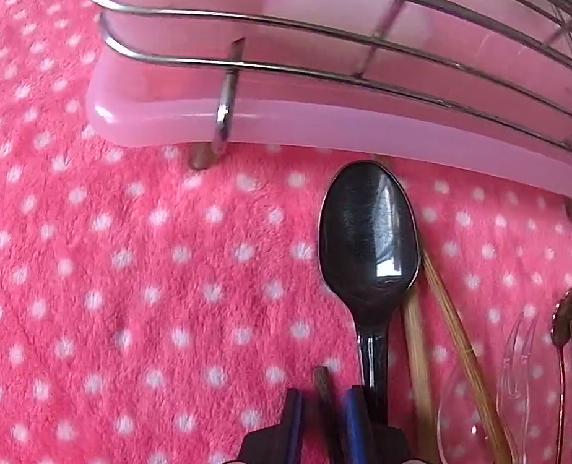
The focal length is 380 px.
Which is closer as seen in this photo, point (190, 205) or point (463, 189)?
point (190, 205)

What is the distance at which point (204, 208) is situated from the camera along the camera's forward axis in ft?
0.44

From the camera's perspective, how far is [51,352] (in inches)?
4.26

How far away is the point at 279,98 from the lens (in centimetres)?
11.3

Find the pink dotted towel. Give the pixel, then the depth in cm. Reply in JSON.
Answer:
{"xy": [83, 286], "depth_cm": 11.8}

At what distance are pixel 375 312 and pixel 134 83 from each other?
110mm

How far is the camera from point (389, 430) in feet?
0.29

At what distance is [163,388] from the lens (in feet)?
0.37

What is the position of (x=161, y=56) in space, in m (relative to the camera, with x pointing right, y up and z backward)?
(-0.038, 0.055, -0.103)

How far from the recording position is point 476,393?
0.12m

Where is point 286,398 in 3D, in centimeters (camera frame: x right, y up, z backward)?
(0.0, -5.0, -10.7)

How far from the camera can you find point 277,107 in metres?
0.11

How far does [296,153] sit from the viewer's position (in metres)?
0.15

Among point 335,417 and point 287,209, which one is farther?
point 287,209

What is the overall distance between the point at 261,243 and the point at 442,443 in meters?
0.10

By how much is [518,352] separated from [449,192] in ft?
0.25

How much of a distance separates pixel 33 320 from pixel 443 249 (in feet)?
0.52
